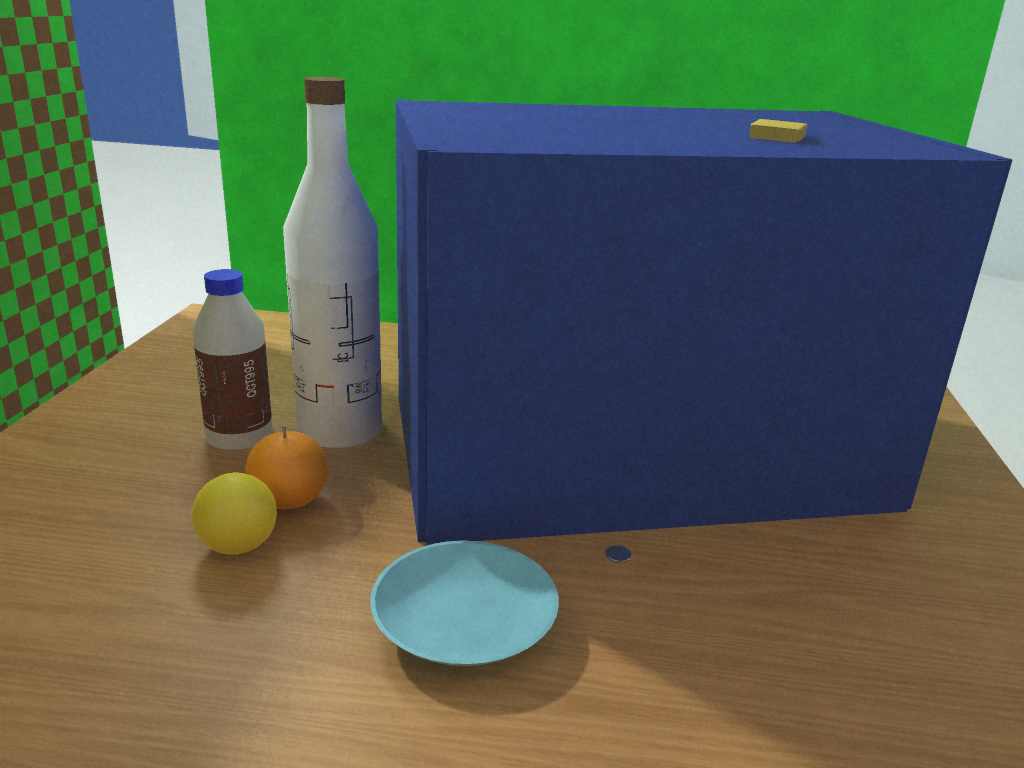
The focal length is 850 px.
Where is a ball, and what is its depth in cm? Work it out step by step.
Location: (234, 513)
Edge pixels: (192, 514), (276, 514)
Span in pixels = 276 - 192 = 84 px
Actual span ≈ 5.5 cm
Distance = focal length · actual span / span in pixels = 850 · 5.5 / 84 = 55.7 cm
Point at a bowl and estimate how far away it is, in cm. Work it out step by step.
Location: (464, 602)
Edge pixels: (370, 603), (558, 603)
Span in pixels = 558 - 370 = 188 px
Actual span ≈ 11.8 cm
Distance = focal length · actual span / span in pixels = 850 · 11.8 / 188 = 53.4 cm
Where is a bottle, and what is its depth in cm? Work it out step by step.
Location: (231, 365)
Edge pixels: (221, 269), (241, 448)
Span in pixels = √((241 - 221)² + (448 - 269)²) = 180 px
Actual span ≈ 15.3 cm
Distance = focal length · actual span / span in pixels = 850 · 15.3 / 180 = 72.2 cm
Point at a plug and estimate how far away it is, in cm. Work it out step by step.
Location: (778, 130)
Edge pixels: (750, 127), (805, 133)
Span in pixels = √((805 - 750)² + (133 - 127)²) = 55 px
Actual span ≈ 3.8 cm
Distance = focal length · actual span / span in pixels = 850 · 3.8 / 55 = 58.7 cm
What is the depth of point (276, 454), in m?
0.622
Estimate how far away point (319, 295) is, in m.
0.680
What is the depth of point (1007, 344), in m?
2.806
